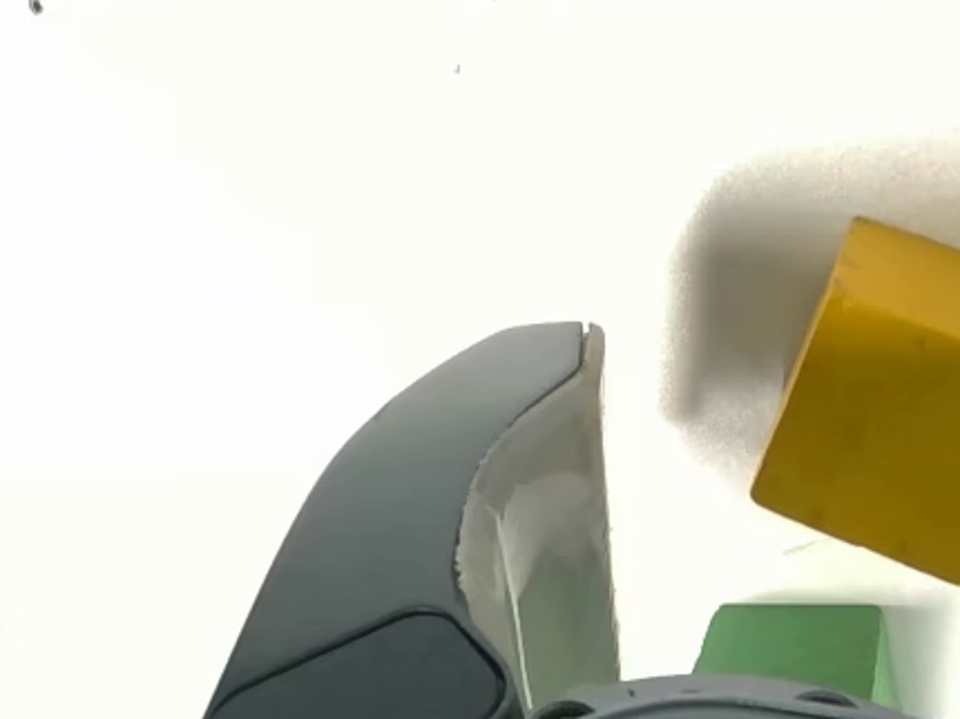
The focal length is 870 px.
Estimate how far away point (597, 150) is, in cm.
17.0
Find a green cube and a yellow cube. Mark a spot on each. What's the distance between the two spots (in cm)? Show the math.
Green cube: pixel (791, 646), depth ≈ 19.6 cm
Yellow cube: pixel (925, 398), depth ≈ 13.1 cm
Offset across the image ≈ 5.5 cm
Depth offset = 19.6 - 13.1 = 6.5 cm
Total distance = sqrt(offset across the image^2 + depth offset^2) = sqrt(5.5^2 + 6.5^2) = 8.5 cm
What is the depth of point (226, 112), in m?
0.195
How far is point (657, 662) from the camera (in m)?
0.228
